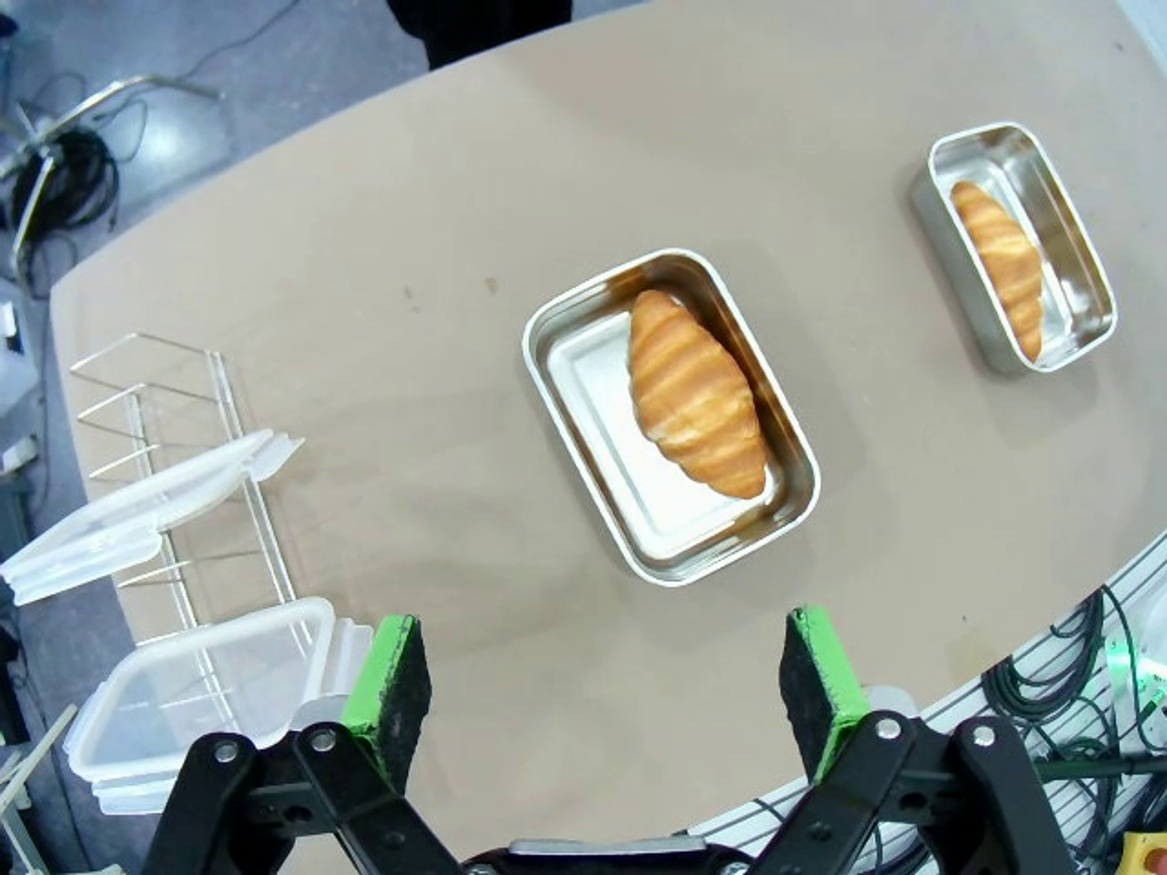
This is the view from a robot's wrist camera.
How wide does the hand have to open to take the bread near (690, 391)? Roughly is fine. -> ~0.07 m
